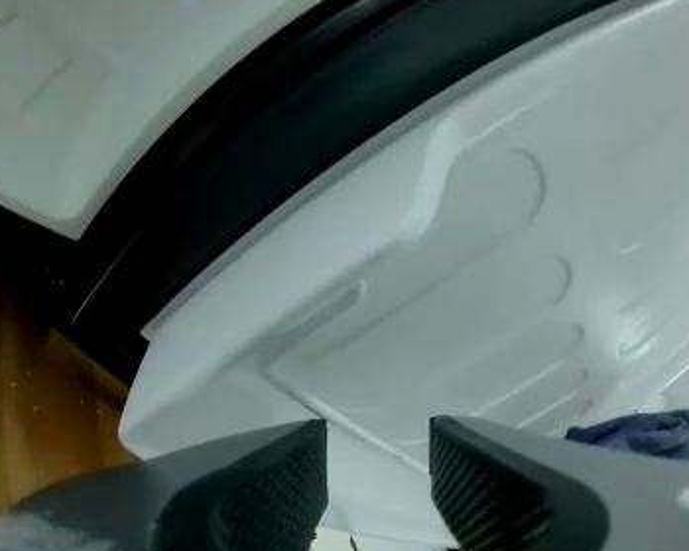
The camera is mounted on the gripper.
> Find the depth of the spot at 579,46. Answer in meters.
0.066 meters.
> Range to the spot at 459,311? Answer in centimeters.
14.0 centimeters.
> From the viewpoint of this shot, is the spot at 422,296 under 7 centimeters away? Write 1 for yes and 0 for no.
0
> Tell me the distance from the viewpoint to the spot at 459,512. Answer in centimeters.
8.2 centimeters.
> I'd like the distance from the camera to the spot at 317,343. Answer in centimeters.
14.3 centimeters.
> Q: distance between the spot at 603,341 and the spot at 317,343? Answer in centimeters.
20.0 centimeters.
